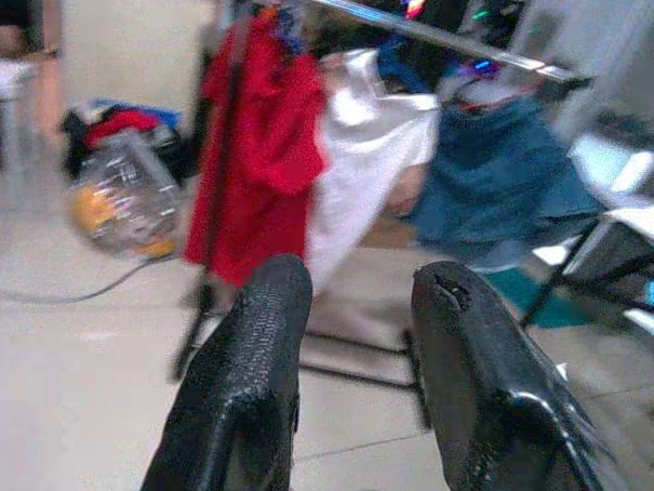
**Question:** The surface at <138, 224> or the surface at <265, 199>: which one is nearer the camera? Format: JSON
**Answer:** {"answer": "surface at <265, 199>"}

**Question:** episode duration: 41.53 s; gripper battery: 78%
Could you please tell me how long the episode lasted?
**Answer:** The episode lasted 41.53 seconds.

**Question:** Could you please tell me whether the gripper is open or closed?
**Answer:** The gripper is open, with a clear gap between its two fingers.

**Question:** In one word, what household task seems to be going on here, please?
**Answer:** Laundry

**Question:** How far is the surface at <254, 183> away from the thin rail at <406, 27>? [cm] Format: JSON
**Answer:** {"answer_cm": 43.7}

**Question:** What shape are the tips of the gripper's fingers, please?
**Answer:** The fingertips are rounded.

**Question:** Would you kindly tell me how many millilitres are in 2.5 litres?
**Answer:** There are 2,500 millilitres in 2.5 litres.

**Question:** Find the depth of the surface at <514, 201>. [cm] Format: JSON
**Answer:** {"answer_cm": 94.6}

